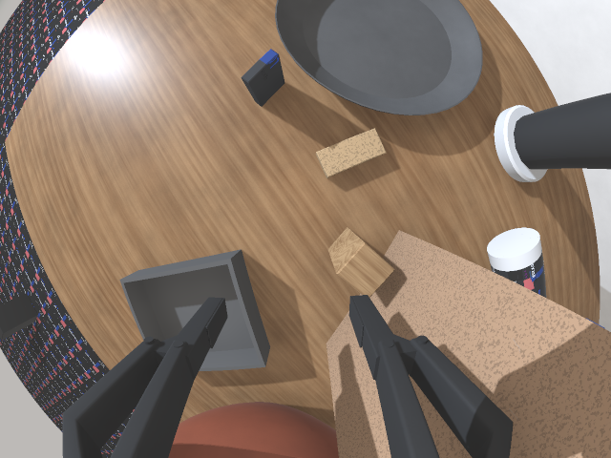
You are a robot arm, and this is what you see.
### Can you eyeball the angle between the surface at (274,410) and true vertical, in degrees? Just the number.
34

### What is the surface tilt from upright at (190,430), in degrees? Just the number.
10

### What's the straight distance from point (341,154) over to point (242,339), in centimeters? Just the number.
20.7

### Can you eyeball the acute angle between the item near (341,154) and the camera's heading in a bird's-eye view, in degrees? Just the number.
62

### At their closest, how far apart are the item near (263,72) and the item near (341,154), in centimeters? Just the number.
6.8

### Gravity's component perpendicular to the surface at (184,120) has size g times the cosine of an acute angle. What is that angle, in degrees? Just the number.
0

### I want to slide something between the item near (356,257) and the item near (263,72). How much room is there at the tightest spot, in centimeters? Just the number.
13.8

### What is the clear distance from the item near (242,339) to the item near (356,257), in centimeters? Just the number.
8.0

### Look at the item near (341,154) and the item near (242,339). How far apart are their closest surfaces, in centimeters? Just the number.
10.3

